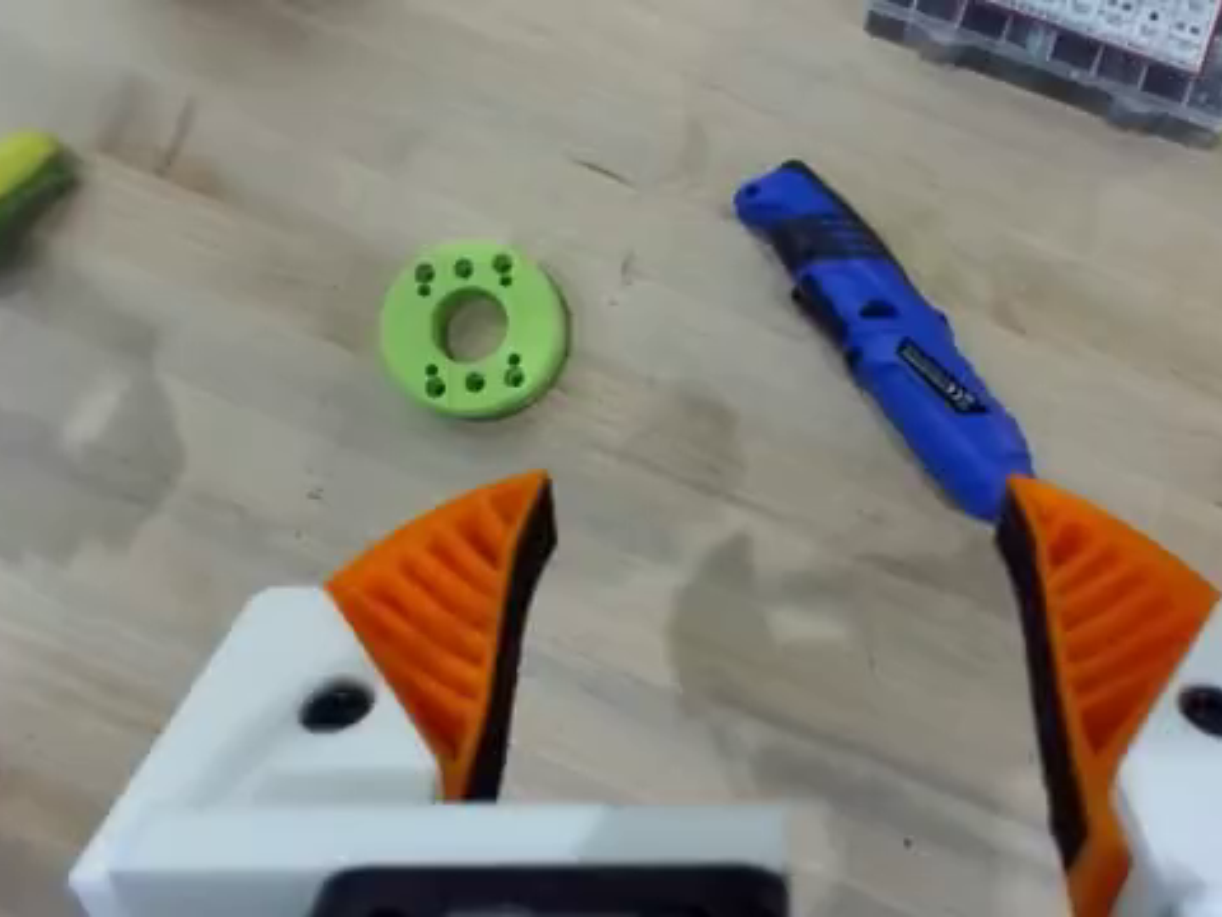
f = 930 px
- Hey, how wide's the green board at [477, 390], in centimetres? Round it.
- 9 centimetres, roughly.
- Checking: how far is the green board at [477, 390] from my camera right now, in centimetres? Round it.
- About 47 centimetres.
